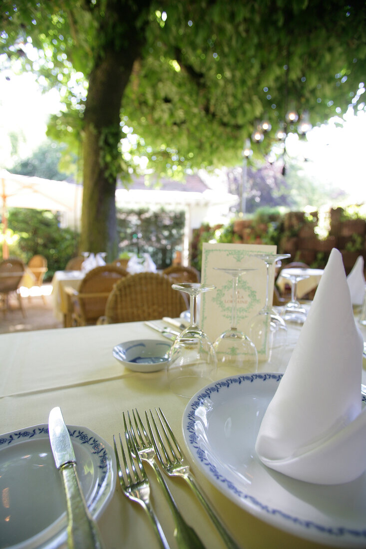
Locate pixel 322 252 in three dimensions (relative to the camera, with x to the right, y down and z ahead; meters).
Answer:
(2.41, -0.38, 5.17)

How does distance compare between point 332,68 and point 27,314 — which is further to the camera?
point 27,314

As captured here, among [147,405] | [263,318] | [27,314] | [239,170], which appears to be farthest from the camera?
[239,170]

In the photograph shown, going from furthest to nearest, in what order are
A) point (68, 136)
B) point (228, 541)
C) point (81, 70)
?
point (68, 136) > point (81, 70) > point (228, 541)

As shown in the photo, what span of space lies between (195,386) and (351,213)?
5047 millimetres

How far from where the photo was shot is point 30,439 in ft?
1.44

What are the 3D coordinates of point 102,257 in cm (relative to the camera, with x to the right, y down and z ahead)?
(-106, -23, 393)

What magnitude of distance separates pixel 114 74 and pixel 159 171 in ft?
7.73

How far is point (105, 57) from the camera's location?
11.2ft

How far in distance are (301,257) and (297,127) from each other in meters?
2.27

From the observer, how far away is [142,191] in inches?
360

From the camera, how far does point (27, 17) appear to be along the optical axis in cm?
238

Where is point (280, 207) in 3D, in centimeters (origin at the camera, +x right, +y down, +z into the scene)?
(214, -146, 655)

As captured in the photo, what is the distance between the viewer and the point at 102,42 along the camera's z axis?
331 cm

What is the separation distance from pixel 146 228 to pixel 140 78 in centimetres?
662

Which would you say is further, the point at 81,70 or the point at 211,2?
the point at 81,70

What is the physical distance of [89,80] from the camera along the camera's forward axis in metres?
3.60

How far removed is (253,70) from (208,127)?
56.2 inches

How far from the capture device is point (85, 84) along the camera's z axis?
15.6 feet

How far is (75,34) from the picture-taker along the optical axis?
3.09 metres

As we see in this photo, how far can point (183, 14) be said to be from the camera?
9.32 ft

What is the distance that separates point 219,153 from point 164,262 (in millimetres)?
6350

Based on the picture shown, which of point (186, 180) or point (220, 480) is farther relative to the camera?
point (186, 180)
